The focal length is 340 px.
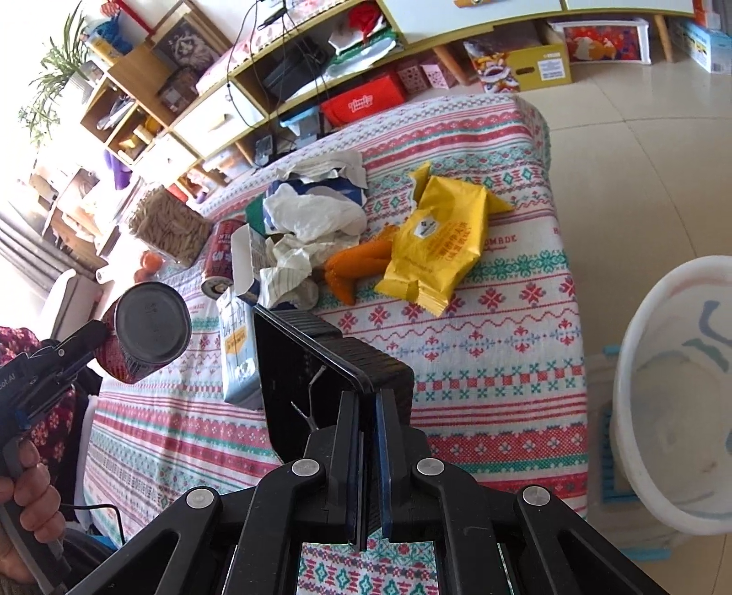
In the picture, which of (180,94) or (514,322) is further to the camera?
(180,94)

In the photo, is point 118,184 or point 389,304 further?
point 118,184

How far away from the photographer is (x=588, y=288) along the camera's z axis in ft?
1.523

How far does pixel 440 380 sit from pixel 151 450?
1.123ft

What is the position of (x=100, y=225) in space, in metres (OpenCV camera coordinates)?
(-1.769, -0.550, 1.688)

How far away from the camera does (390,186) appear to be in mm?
310

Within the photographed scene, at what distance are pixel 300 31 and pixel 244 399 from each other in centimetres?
98.3

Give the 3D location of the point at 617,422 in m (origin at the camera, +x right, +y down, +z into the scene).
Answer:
(0.144, 0.066, 0.151)

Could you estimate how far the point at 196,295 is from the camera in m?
0.399

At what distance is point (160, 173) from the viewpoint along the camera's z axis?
1229mm

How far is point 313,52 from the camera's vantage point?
0.876m

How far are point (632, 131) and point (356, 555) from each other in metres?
0.897

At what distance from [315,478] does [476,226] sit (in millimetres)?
209

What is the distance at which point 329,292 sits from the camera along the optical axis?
11.28 inches

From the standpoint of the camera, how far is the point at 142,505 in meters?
0.289

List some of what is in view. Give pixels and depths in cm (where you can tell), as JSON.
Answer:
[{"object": "yellow wrapper", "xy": [439, 247], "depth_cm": 23.4}, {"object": "black ribbed container", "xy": [293, 380]}, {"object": "patterned tablecloth", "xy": [503, 348], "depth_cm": 19.7}, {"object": "white bucket", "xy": [664, 412]}, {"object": "orange scrap", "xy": [362, 266], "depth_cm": 25.8}]

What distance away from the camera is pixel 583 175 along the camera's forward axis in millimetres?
549

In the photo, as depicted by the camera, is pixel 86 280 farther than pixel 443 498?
Yes
